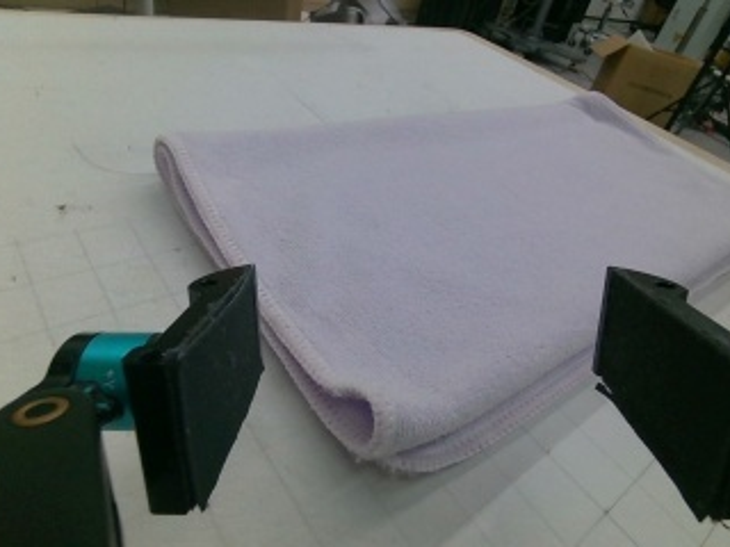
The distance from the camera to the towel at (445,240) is two hundred twenty-eight millimetres.
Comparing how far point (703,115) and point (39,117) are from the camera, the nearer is point (39,117).
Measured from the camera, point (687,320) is seventy-four millimetres away.
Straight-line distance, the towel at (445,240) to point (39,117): two hundred sixteen millimetres.
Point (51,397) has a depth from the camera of sixty-five millimetres.
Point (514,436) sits one hundred sixty-seven millimetres from the camera.
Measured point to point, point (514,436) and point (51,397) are one hundred forty-two millimetres apart.
